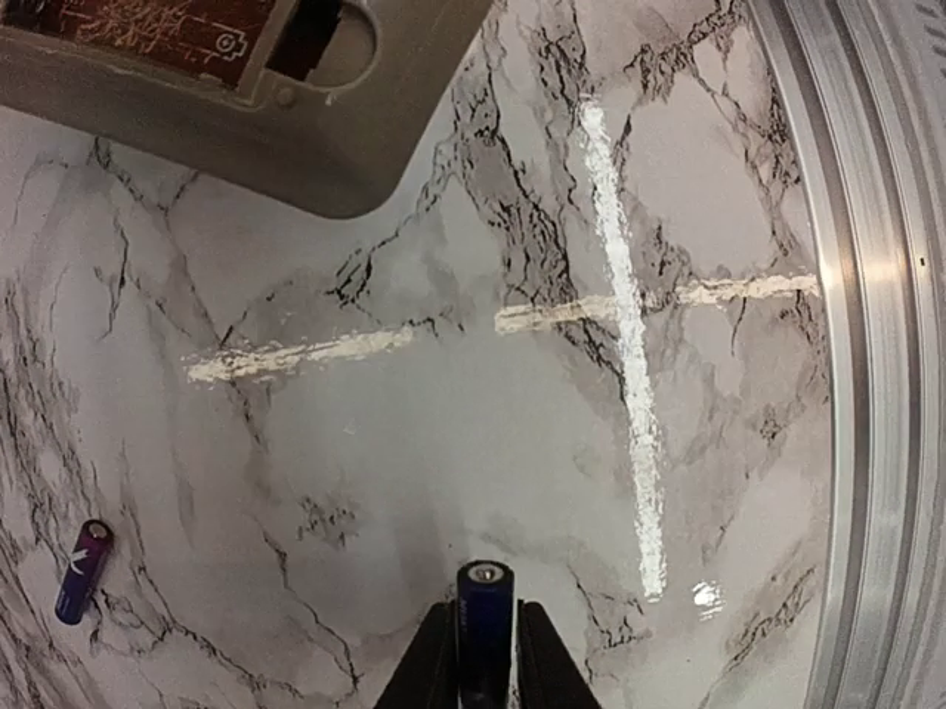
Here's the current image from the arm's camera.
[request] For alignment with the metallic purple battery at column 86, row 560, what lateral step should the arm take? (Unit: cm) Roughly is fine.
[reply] 12 centimeters left to line up with the metallic purple battery at column 86, row 560.
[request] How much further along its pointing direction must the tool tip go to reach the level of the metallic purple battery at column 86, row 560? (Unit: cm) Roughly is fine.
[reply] 1 centimeter in the pointing direction.
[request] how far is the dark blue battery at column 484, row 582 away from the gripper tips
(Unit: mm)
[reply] The gap is 17 millimeters.
